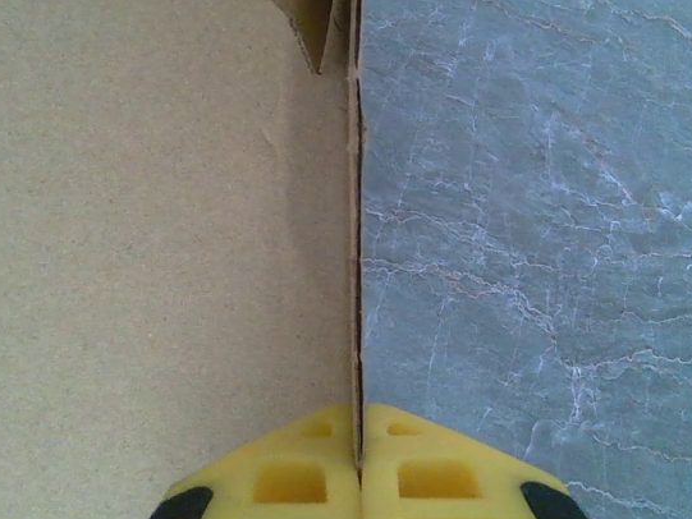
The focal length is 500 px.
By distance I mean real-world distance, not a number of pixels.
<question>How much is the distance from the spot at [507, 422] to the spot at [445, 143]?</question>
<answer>Approximately 10.2 cm</answer>
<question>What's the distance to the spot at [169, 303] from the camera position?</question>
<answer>Approximately 16.3 cm</answer>
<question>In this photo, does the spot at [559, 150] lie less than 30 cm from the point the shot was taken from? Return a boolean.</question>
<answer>True</answer>
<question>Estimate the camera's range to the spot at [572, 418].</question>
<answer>Approximately 17.4 cm</answer>
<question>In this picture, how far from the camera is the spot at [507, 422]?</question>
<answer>Approximately 17.1 cm</answer>
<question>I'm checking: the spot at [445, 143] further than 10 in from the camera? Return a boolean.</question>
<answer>False</answer>
